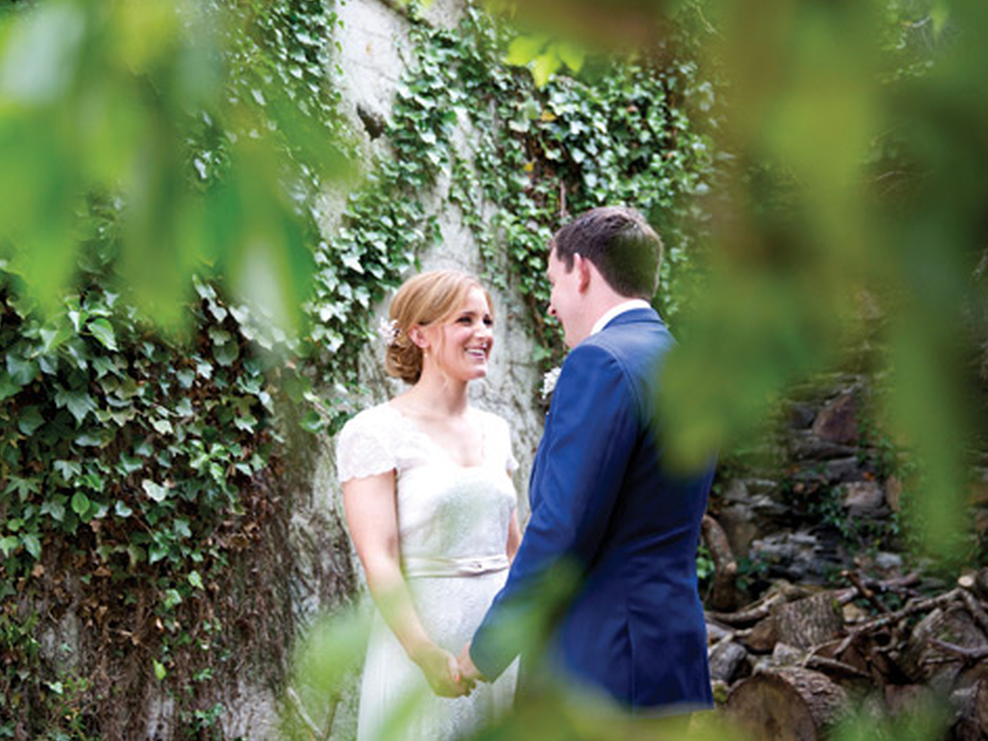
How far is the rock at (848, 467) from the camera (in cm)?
623.8
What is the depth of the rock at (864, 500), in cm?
614.1
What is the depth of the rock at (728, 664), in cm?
478.5
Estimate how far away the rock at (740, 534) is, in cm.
610.2
